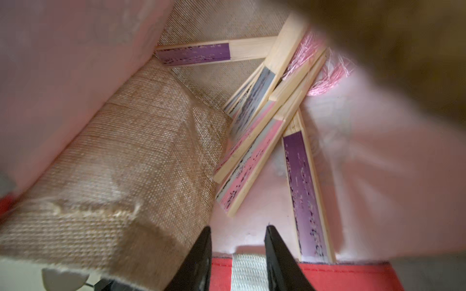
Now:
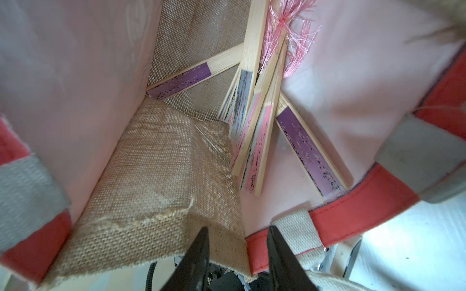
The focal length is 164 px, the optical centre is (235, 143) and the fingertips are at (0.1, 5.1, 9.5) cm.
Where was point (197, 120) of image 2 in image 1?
[201, 102]
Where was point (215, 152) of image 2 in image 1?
[204, 145]
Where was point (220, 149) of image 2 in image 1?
[213, 143]
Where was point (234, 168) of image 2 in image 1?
[217, 173]
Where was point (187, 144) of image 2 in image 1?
[174, 129]
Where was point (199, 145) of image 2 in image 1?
[188, 133]
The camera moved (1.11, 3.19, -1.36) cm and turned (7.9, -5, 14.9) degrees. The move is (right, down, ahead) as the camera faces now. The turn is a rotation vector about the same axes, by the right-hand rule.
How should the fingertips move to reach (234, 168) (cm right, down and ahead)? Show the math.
Same point in image 1: (217, 173)
Lens distortion: small
With the camera's turn undone = (217, 173) rotated by (-7.9, 5, -14.9) degrees = (242, 199)
Disparity in y = 199 − 168 = 31 px
Pixels from centre = 199 − 143 = 56 px
Depth = (focal length × move down − pixels from centre × move ahead) / disparity = (164 × 3.19 − 56 × (-1.36)) / 31 = (523.16 − (-76.16)) / 31 = 599.32 / 31 = 19.3 cm
Right of the camera = (x − centre x) × depth / focal length = (234 − 235) × 19.3 / 164 = -0.1 cm
Down from the camera = (y − centre y) × depth / focal length = (168 − 143) × 19.3 / 164 = 2.9 cm
From the fingertips = (right, down, depth) − fingertips = (-0.1, 2.9, 19.3) − (0.1, 5.1, 9.5) = (-0.2, -2.2, 9.8) cm
If I closed now, would that point be between the fingertips? no
